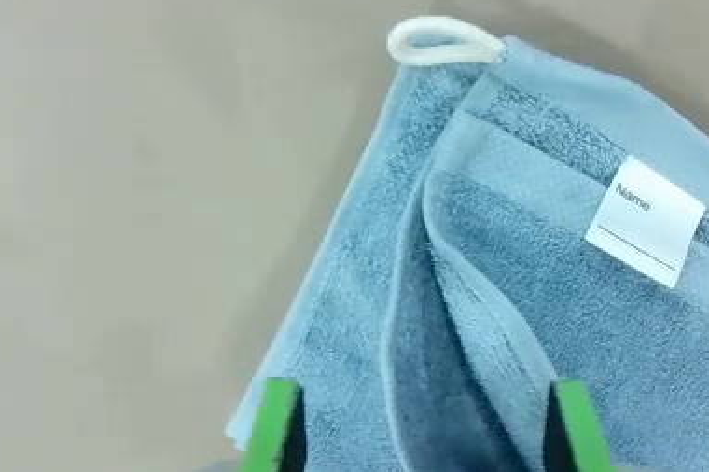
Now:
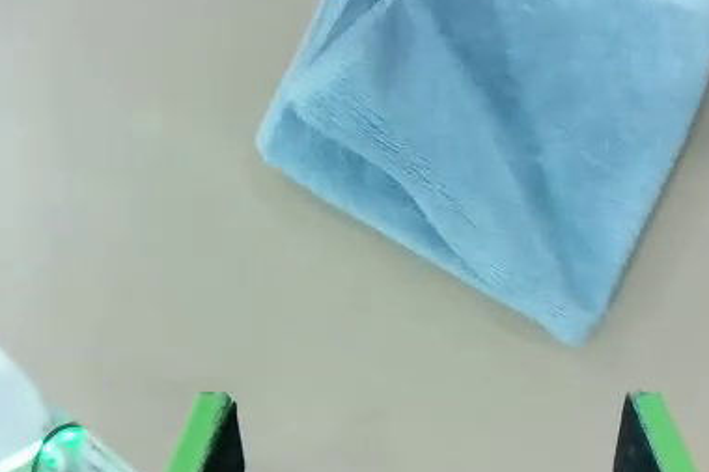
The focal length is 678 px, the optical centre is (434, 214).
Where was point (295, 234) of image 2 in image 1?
out of view
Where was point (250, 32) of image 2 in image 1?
[197, 269]
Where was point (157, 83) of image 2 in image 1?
[52, 292]
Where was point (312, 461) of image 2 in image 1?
out of view
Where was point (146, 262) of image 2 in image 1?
out of view
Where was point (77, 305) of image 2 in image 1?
out of view
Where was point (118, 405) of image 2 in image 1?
out of view
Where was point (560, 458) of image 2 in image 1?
out of view
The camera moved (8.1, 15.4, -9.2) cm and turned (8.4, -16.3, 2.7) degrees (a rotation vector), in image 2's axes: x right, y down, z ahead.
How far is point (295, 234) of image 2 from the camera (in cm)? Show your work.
Match in image 1: out of view, so can't triangulate
Depth ≈ 34.2 cm
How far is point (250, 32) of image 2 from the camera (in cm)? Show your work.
Match in image 1: (197, 269)
Lens distortion: too large to triangulate
Depth ≈ 33.9 cm
